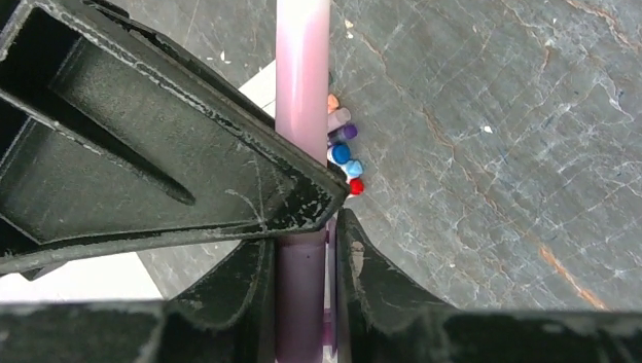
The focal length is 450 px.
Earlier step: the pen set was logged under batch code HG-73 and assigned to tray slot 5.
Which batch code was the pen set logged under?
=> The pen set was logged under batch code HG-73.
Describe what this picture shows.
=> A black gripper holds a long pinkish-lilac pen-like object close to the camera, above a grey veined surface with white areas and a row of small colourful tips or caps.
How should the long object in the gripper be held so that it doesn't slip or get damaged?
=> Firmly around the middle, without crushing it.
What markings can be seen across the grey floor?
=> The floor has a network of irregular crack-like lines, some of them rusty brown, along with small pale specks.
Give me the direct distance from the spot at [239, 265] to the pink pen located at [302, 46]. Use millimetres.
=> 57
